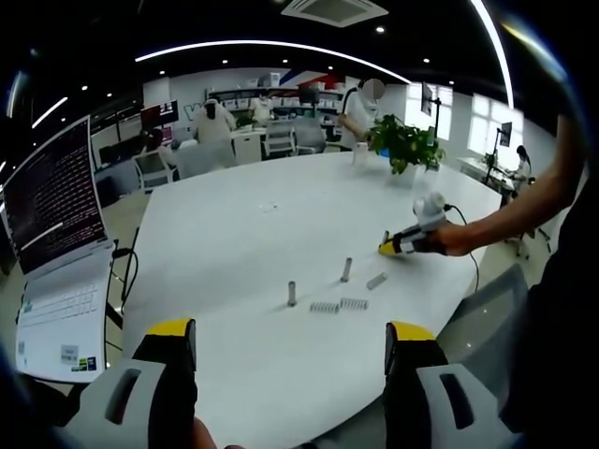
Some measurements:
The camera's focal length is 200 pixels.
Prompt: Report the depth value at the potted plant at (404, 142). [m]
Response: 0.700

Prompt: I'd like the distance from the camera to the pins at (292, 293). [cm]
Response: 32.4

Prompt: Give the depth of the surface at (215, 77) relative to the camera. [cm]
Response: 387.3

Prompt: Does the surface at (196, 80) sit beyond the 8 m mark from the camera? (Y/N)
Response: N.

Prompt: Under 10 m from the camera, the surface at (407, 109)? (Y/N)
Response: Y.

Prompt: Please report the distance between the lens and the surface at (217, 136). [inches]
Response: 85.4

